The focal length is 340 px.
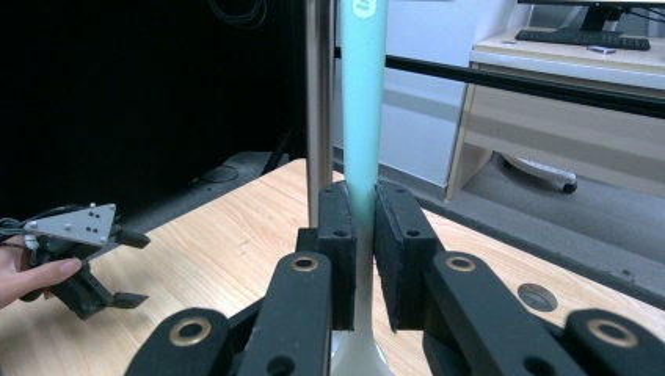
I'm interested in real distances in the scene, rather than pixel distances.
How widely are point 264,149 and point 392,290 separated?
202.3 centimetres

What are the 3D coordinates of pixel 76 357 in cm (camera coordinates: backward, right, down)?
(-40.1, -30.3, 20.2)

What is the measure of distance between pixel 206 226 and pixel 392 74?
1.298m

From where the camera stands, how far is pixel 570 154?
1305mm

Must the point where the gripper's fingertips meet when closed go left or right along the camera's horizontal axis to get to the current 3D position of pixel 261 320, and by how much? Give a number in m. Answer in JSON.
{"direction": "left", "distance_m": 0.020}

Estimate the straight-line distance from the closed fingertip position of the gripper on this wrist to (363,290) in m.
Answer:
0.034

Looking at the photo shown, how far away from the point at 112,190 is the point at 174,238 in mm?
1065

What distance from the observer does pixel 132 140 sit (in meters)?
1.411

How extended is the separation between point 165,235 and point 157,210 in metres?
1.173

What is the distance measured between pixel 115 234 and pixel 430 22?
1372 millimetres

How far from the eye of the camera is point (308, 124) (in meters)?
0.221

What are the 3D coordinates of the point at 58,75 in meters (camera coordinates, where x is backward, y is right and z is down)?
(-1.138, -0.918, -0.376)

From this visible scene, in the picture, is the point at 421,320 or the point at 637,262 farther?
the point at 637,262

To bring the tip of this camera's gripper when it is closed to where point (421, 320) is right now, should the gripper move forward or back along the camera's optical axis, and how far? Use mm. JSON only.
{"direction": "back", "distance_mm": 31}

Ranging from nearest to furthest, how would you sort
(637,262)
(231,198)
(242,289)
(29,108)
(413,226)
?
1. (413,226)
2. (242,289)
3. (231,198)
4. (29,108)
5. (637,262)

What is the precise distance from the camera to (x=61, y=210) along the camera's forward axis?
1.216 ft

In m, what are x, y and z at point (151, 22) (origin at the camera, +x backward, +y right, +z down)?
(-1.305, -0.696, -0.637)

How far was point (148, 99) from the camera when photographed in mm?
1400

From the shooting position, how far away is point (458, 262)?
0.234 feet

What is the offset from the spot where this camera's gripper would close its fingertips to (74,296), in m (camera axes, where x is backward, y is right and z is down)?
(-0.263, -0.295, 0.115)

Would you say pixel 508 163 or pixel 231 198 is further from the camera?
pixel 508 163

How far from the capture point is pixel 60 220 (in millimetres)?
362

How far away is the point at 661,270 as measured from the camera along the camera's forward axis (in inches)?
52.41

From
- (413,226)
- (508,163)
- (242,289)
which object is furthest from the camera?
(508,163)

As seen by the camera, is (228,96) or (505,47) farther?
(228,96)

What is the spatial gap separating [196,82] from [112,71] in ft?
1.166

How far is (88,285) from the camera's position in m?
0.389
